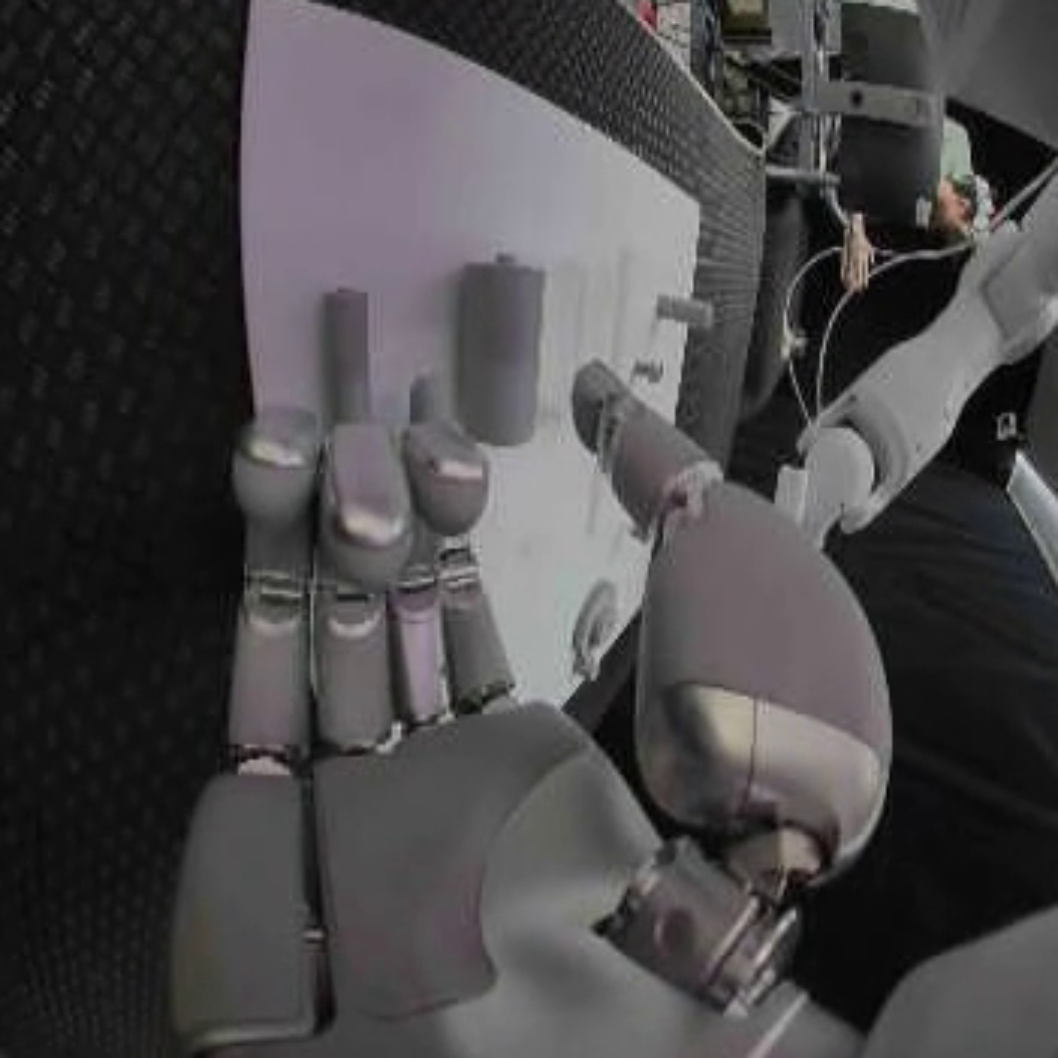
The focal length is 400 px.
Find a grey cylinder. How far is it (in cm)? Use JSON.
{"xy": [501, 299], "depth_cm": 14.6}
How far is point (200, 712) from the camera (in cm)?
11.7
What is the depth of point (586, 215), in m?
0.21
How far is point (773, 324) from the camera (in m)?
1.22
